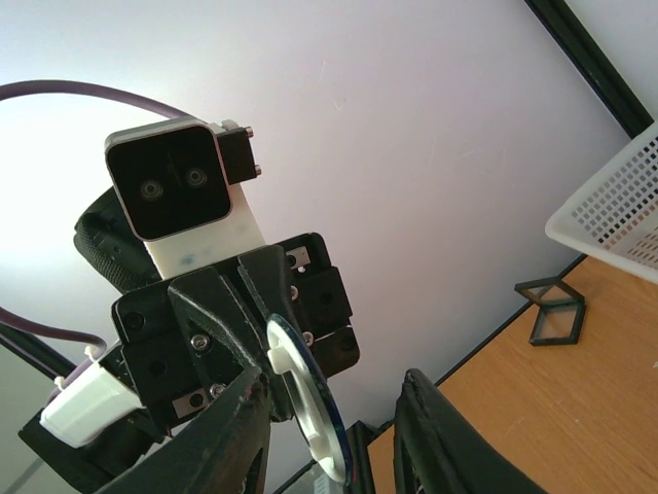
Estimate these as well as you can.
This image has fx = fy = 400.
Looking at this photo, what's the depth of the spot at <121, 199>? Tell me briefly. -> About 0.157m.
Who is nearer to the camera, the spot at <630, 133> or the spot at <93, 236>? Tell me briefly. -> Closer: the spot at <93, 236>
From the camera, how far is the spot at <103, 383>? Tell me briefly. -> Somewhere near 0.345m.
